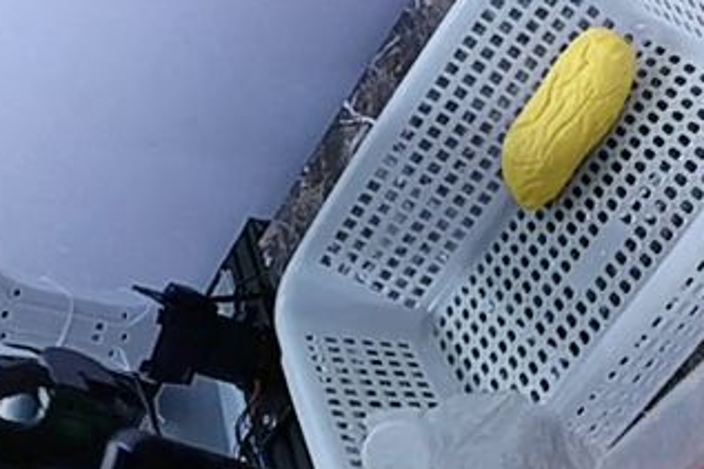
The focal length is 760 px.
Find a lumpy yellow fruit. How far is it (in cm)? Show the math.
Pixel: (571, 112)
Opposite edges: (533, 95), (601, 141)
Size in the image = sqrt((601 - 533)**2 + (141 - 95)**2) = 82 px
Actual size ~ 5.0 cm
Distance = focal length * actual size / size in the image = 760 * 5.0 / 82 = 46.3 cm
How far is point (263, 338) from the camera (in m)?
0.74
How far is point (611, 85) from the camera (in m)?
0.42
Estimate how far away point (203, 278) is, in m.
0.93
